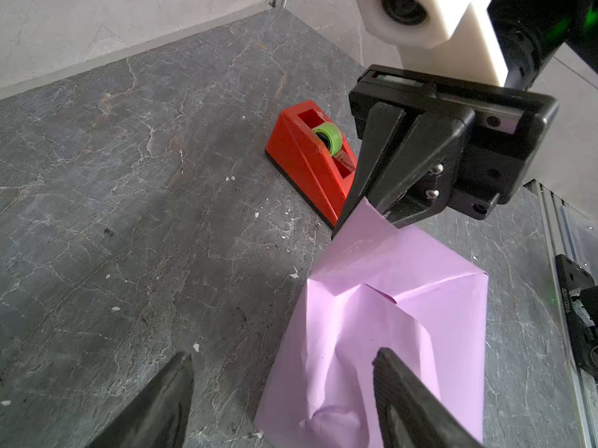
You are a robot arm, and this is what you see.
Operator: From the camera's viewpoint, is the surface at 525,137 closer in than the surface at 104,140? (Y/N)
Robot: Y.
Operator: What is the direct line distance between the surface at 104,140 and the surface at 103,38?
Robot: Approximately 0.167 meters.
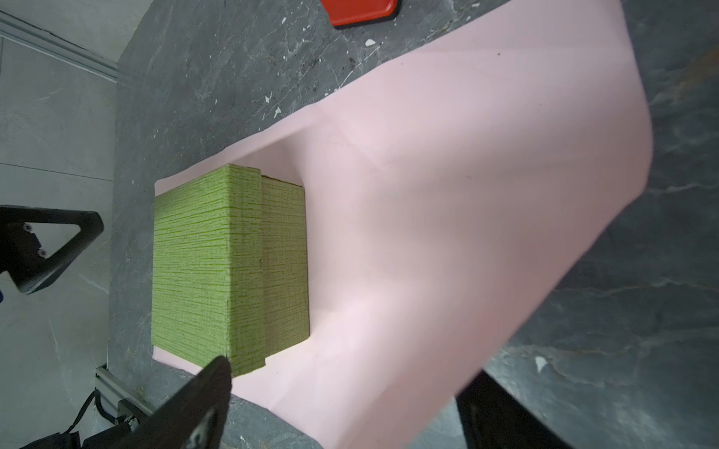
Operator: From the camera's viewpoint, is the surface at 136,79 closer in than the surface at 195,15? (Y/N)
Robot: N.
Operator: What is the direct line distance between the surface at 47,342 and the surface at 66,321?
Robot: Approximately 0.045 meters.
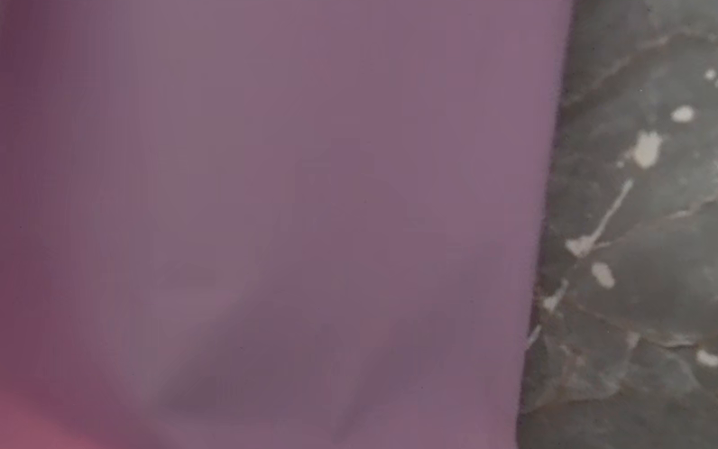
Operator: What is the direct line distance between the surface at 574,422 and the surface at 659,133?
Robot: Approximately 0.047 meters.
